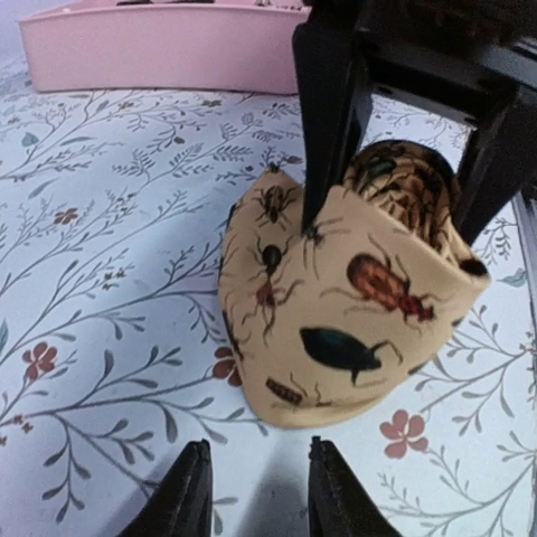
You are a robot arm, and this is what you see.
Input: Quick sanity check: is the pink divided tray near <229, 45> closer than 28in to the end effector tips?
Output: Yep.
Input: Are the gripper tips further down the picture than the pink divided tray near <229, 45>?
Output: Yep.
